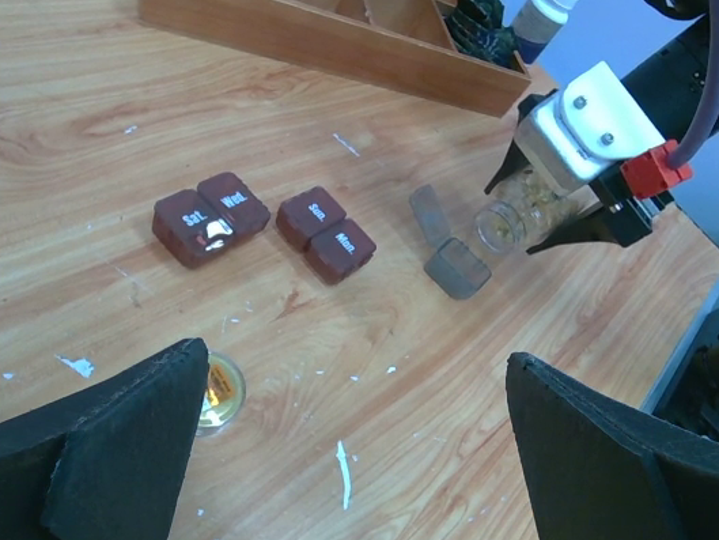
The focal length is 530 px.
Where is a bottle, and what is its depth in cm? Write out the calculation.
Location: (541, 17)
Opposite edges: (525, 4), (556, 30)
Span in the image = √((556 - 525)² + (30 - 4)²) = 40 px
Actual span ≈ 4.5 cm
Depth = focal length × actual span / span in the image = 530 × 4.5 / 40 = 59.6 cm
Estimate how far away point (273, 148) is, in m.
0.374
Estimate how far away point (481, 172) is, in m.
0.472
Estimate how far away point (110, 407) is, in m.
0.096
